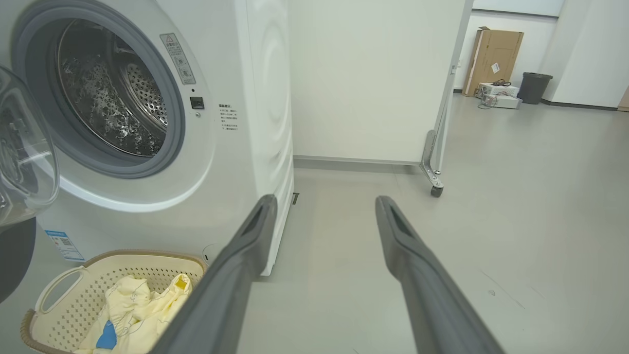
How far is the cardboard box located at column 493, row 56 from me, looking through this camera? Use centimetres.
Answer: Somewhere near 263.6 centimetres.
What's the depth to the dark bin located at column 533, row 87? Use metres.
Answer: It's 2.487 metres away.
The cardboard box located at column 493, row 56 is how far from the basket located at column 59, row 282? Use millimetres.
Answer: Roughly 3505 millimetres.
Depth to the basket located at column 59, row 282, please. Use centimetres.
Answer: Estimated at 46.4 centimetres.
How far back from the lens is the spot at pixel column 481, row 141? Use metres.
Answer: Looks like 1.673 metres.
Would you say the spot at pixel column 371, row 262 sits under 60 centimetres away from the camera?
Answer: no
